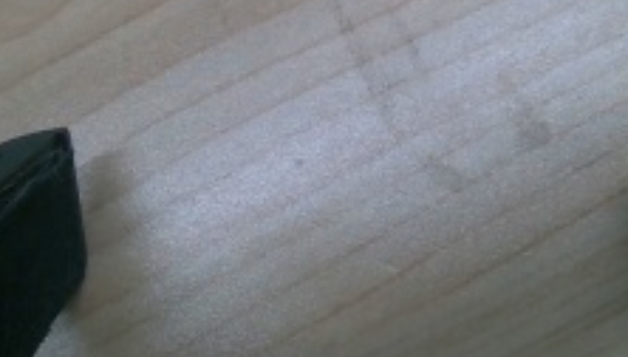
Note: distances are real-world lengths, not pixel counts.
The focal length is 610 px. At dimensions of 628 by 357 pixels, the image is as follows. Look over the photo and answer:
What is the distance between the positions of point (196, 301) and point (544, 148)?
0.06 m

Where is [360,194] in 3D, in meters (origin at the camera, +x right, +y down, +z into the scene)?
(0.007, 0.002, 0.099)

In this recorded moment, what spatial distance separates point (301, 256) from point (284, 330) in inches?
0.44

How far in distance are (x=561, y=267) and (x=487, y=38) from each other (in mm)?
39

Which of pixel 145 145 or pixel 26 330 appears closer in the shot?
pixel 26 330

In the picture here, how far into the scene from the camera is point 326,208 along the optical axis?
0.325ft

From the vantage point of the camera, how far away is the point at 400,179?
0.10 meters

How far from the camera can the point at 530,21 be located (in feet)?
0.34

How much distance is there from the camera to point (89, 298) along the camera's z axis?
9.8cm

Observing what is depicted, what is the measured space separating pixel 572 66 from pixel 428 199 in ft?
0.11

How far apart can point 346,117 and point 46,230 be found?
49 millimetres

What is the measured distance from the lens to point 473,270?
0.10 metres

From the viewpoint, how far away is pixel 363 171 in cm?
10.0

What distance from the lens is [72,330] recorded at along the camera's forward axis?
0.10 meters

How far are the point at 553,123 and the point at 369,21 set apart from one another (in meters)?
0.04

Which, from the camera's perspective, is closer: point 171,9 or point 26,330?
point 26,330

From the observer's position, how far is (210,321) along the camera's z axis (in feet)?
0.32

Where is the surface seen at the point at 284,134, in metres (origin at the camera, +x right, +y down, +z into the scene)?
(-0.005, -0.007, 0.101)

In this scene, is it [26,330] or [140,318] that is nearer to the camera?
[26,330]

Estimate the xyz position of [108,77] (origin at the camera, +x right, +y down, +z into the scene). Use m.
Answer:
(-0.035, -0.017, 0.103)

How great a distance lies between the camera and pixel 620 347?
0.311 feet
